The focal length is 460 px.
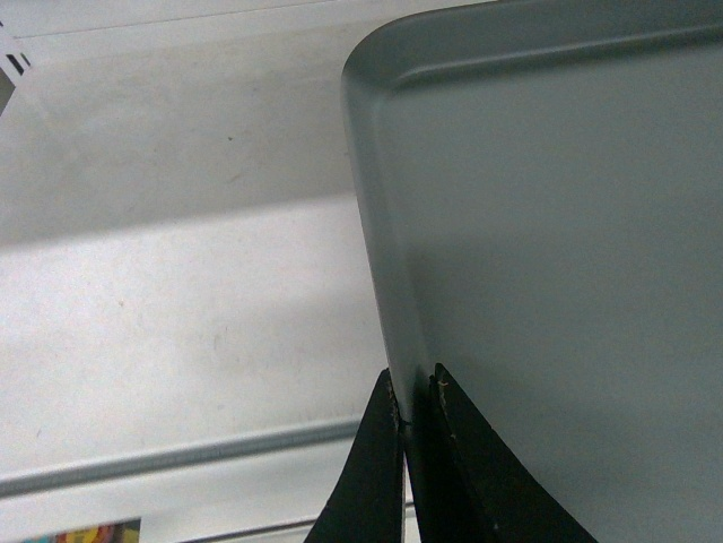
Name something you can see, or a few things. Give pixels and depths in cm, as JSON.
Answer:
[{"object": "white shelf", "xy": [170, 317], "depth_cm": 23.9}]

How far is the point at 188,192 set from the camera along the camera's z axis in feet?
0.97

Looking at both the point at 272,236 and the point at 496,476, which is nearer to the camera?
the point at 496,476

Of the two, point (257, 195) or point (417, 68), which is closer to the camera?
point (417, 68)

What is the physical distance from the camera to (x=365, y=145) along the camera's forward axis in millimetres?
140

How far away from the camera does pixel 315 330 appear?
8.99 inches

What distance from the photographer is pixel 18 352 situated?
233 mm

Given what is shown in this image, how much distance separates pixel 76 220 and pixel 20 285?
5.3 centimetres

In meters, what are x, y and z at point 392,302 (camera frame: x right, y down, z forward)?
(0.006, 0.005, 0.116)

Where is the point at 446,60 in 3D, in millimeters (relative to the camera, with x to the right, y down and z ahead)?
(27, -76, 155)

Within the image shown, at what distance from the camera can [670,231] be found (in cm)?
12.1

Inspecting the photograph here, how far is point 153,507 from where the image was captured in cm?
19.9

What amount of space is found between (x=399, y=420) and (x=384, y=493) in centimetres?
1.7

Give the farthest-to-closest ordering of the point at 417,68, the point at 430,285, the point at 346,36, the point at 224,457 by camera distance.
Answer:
the point at 346,36 → the point at 224,457 → the point at 417,68 → the point at 430,285

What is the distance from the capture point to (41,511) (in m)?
0.20

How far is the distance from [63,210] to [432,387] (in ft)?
0.99

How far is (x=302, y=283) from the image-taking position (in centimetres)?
24.6

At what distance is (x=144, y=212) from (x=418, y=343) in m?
0.24
